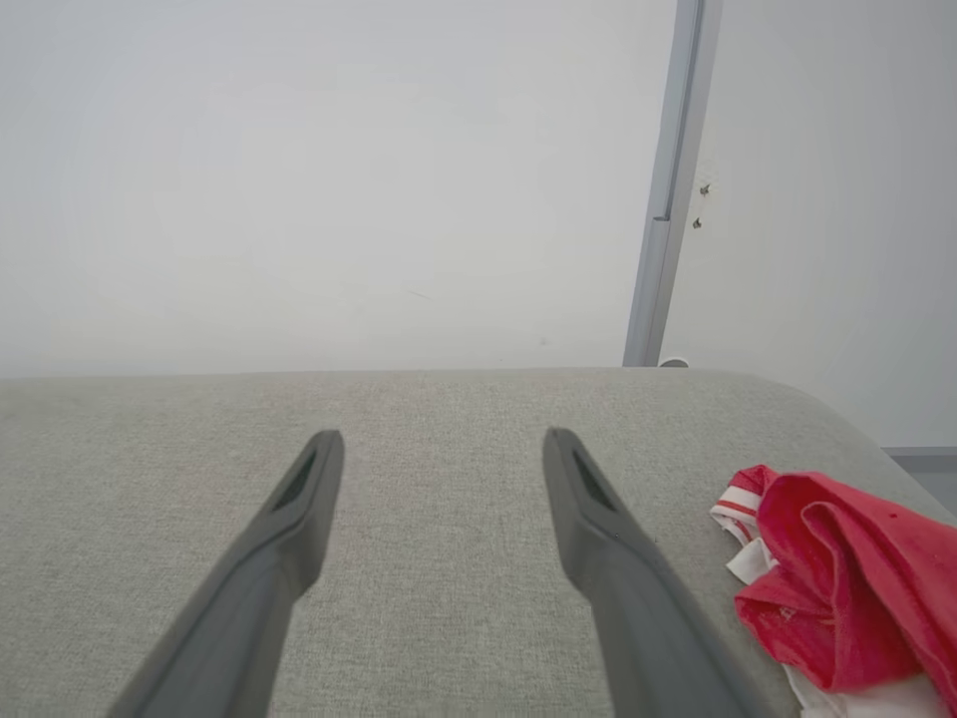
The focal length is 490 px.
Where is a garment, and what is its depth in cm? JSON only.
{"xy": [890, 599], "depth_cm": 15.7}
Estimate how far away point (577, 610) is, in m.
0.224
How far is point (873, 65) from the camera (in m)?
0.480
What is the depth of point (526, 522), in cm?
26.9
